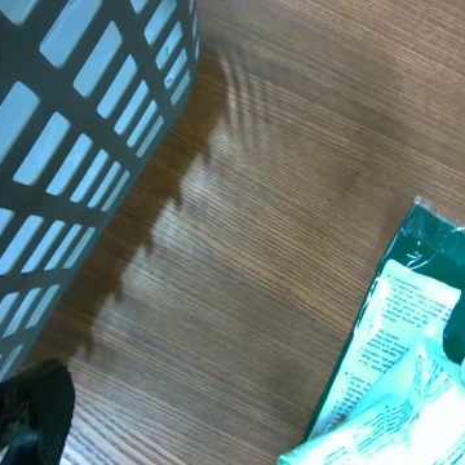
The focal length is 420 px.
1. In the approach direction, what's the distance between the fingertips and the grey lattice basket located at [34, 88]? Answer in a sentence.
Counting only the direction the gripper points, the grey lattice basket located at [34, 88] is ahead of the jaw tips by 5.5 centimeters.
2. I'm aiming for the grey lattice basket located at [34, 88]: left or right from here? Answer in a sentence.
With the gripper as reference, the grey lattice basket located at [34, 88] sits to the left.
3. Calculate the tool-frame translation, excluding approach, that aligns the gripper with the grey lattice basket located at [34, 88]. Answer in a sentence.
In the gripper's frame, pointing the fingers straight at the grey lattice basket located at [34, 88] calls for a shift of 7.4 centimeters to the left and 5.7 centimeters up.
